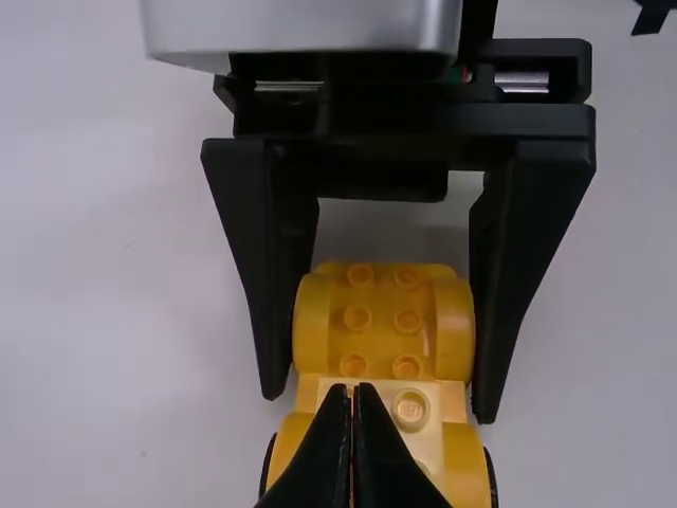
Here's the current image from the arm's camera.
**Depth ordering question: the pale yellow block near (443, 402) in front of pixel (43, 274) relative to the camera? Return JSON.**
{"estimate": true}

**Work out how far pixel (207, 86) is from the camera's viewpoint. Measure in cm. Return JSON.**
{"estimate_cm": 23.8}

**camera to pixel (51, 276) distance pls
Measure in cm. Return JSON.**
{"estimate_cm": 17.2}

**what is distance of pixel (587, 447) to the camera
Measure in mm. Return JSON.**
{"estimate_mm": 131}

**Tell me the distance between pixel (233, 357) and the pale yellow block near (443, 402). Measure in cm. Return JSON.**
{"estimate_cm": 7.8}

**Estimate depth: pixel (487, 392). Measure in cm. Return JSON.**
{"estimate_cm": 11.8}

